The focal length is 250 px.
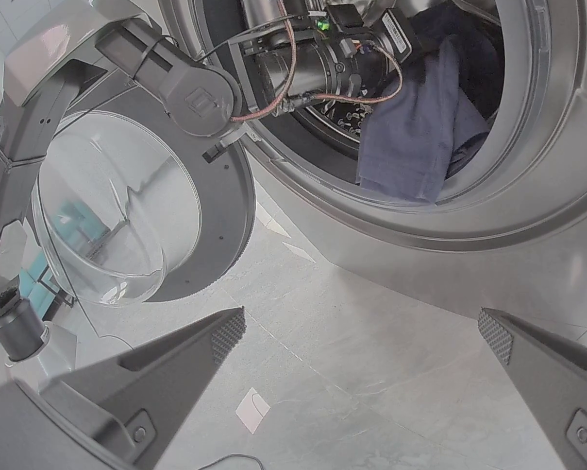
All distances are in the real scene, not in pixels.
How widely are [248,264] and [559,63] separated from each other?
90.9cm

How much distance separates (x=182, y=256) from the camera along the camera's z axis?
1.389 feet

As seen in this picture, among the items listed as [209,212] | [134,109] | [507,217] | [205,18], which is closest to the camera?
[507,217]

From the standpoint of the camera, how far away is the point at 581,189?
87mm

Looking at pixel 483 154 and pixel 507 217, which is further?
pixel 507 217

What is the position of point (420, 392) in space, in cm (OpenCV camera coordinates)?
(19.7, 28.3, 37.0)

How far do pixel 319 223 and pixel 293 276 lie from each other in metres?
0.331

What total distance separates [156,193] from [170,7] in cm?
23.9

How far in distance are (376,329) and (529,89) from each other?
1.635ft

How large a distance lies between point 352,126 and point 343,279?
399 mm

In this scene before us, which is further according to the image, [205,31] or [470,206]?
[205,31]

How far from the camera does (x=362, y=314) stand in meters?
0.532

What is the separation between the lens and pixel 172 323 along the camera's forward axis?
3.149ft

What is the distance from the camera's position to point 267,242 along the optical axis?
0.917 meters

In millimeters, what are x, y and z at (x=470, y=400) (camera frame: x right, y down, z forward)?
(258, 285, 310)

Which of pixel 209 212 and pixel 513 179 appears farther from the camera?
pixel 209 212

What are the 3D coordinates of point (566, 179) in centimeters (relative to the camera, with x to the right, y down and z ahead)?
(16.2, -2.5, 9.2)

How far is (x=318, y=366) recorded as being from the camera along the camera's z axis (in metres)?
0.522

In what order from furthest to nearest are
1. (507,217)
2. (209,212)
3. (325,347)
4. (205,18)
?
1. (325,347)
2. (209,212)
3. (205,18)
4. (507,217)

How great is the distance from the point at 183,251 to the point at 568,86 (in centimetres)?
48.0

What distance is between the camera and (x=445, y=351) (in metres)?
0.382

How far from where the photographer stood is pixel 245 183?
376 millimetres

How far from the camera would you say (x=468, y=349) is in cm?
35.6
